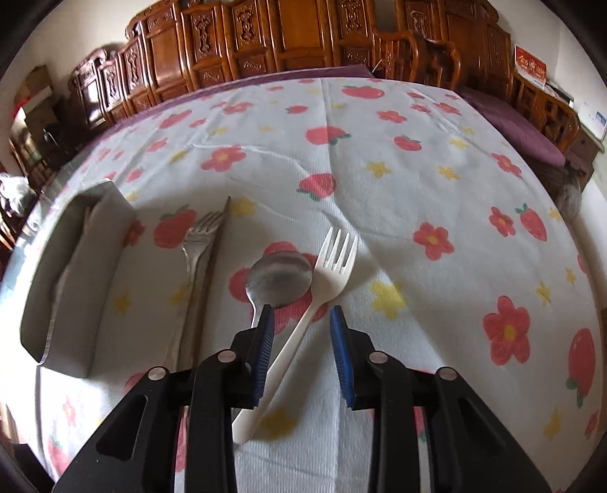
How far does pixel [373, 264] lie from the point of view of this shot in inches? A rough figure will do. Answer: 6
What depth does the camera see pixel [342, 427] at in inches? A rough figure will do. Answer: 4
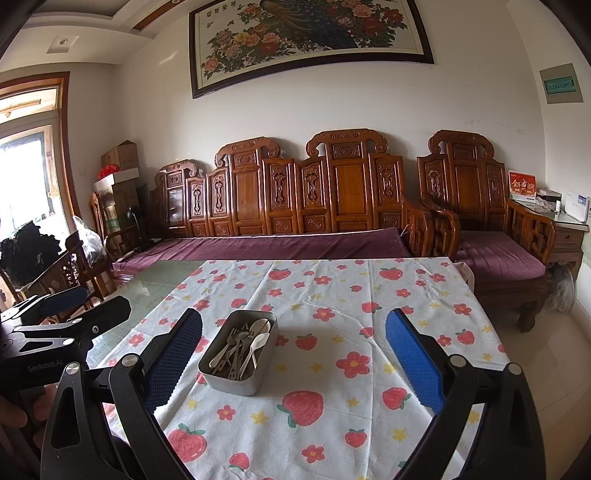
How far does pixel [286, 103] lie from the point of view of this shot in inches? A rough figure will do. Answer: 56
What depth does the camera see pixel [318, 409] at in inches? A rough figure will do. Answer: 13
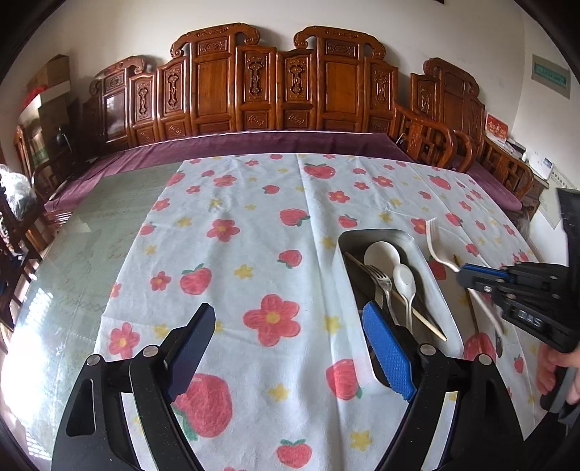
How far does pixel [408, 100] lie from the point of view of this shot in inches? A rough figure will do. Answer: 40
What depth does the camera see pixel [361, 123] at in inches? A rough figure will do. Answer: 43
